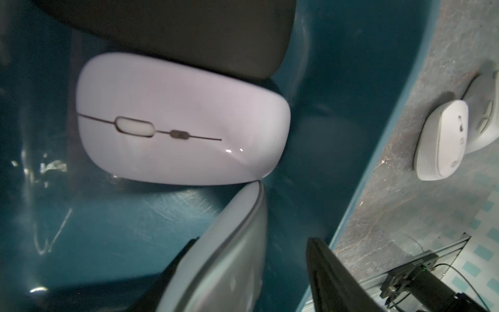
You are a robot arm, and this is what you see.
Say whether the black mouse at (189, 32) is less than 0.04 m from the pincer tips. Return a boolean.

false

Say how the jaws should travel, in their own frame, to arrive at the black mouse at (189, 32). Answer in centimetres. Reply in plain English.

The hand-frame displacement from the fingertips to the black mouse at (189, 32) is 2.6 cm to the left, 9.6 cm up and 2.2 cm forward.

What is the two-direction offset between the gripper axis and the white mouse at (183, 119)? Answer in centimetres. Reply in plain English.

To line the gripper up with the white mouse at (183, 119) in its own frame, it should move 3.2 cm to the left and 6.4 cm up.

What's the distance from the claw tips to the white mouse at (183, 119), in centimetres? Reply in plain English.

The distance separating the white mouse at (183, 119) from the fingertips is 7.3 cm.

